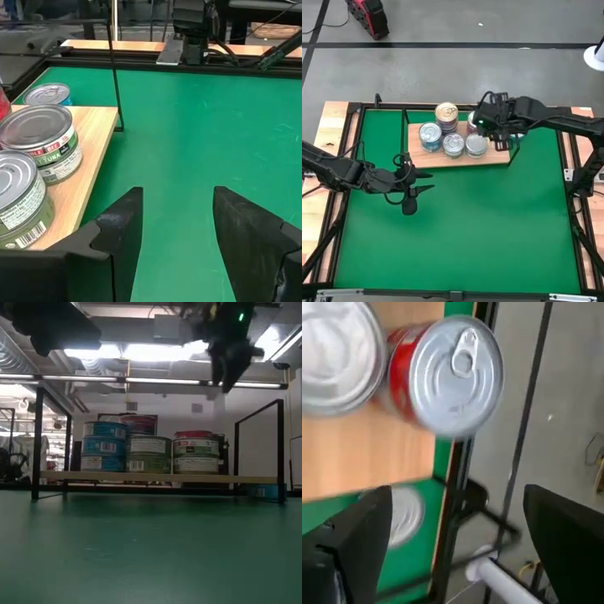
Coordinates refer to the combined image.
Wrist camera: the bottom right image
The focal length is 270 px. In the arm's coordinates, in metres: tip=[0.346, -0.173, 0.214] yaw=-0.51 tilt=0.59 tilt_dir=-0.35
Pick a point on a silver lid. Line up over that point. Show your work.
Silver lid: pixel (451, 373)
Going straight down, the gripper lands at: (335, 428)
Gap right in the picture ≈ 0.061 m
Gap up in the picture ≈ 0.049 m
Picture right, in the arm's axes = (cos(yaw), sin(yaw)) = (cos(-0.51), sin(-0.51)) = (0.873, -0.488)
Picture up, in the arm's axes = (-sin(yaw), cos(yaw)) = (0.488, 0.873)
Move = gap right × picture right + gap up × picture up = 0.061 × (0.873, -0.488) + 0.049 × (0.488, 0.873) = (0.077, 0.013) m
New position = tip + move = (0.346, -0.173) + (0.077, 0.013) = (0.423, -0.160) m
Length of the move = √(0.077² + 0.013²) = 0.078 m
Lined up to begin with (within 0.02 m)? 0.078 ≥ 0.02, so no
